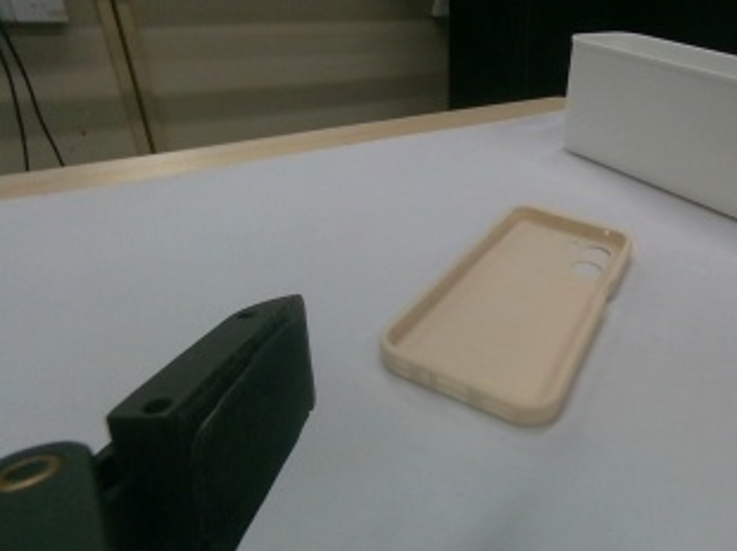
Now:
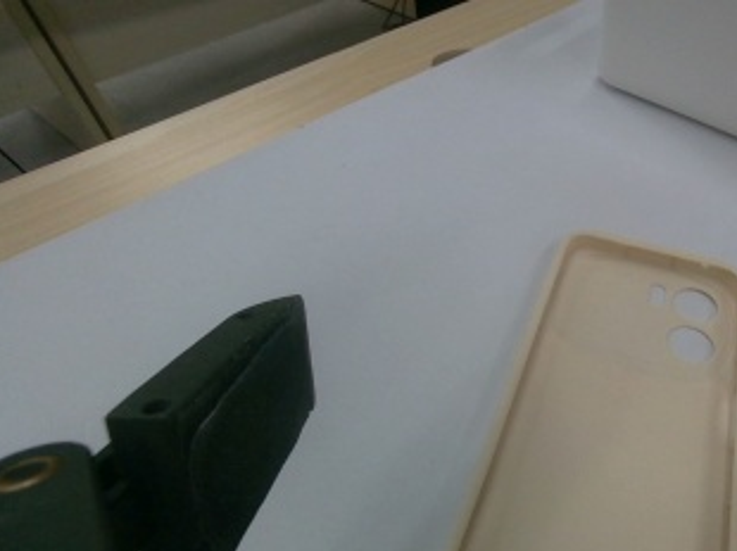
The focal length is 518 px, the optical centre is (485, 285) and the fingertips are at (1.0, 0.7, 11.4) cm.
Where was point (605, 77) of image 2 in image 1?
[567, 146]
